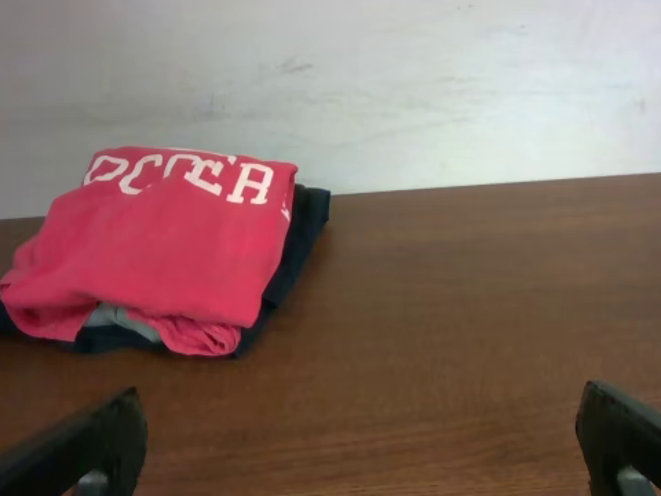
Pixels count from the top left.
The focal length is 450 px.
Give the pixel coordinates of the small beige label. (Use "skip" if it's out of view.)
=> skip
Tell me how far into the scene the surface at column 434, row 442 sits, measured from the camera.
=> 27.8 centimetres
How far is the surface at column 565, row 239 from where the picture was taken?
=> 47.5 centimetres
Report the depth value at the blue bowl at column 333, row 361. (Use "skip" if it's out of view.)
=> skip
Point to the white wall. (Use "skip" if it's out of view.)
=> column 474, row 83
